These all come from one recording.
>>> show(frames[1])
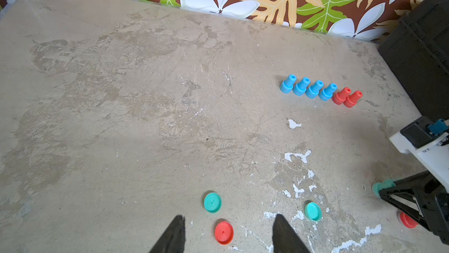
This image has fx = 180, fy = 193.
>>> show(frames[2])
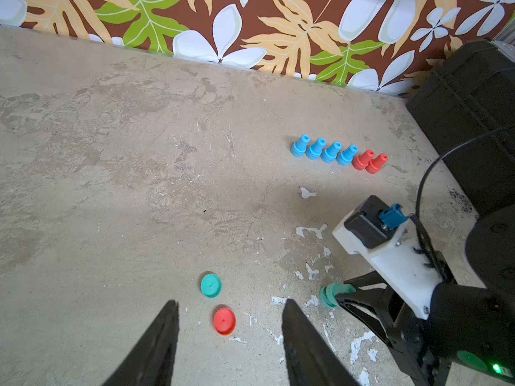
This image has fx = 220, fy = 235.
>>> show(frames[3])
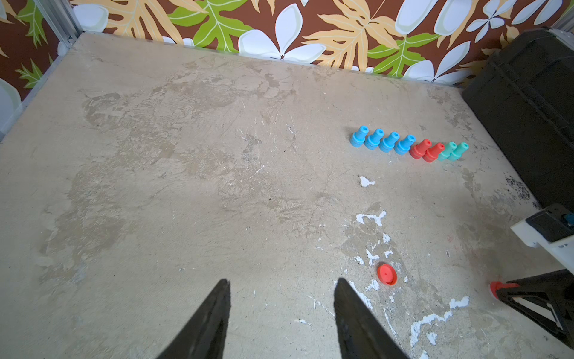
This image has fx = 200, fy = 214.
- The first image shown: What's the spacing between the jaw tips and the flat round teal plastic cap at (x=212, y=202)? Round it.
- The fingertips are 19 centimeters from the flat round teal plastic cap at (x=212, y=202).
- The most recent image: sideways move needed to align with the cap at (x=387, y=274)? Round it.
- That's 15 centimeters to the right.
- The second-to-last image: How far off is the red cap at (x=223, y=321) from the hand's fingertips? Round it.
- I estimate 19 centimeters.
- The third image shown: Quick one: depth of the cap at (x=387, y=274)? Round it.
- Around 30 centimeters.
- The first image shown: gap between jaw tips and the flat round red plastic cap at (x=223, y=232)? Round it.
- It's 19 centimeters.
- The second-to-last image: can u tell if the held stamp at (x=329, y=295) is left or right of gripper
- Right, I think.
